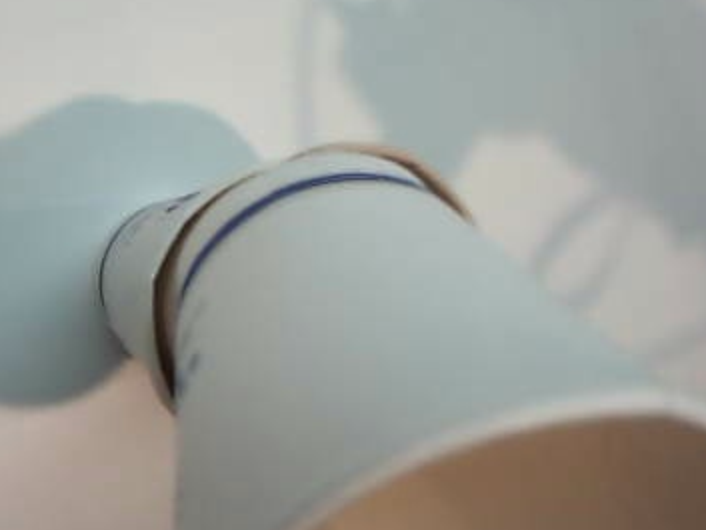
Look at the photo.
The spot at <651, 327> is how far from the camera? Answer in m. 0.401 meters
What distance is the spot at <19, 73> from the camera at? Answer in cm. 25.8 centimeters
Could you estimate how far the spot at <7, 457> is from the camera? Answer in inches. 10.4 inches
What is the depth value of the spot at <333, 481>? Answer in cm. 7.7 centimeters
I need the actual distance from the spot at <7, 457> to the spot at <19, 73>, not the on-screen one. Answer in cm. 11.4 centimeters
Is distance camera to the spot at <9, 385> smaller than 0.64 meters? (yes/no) yes
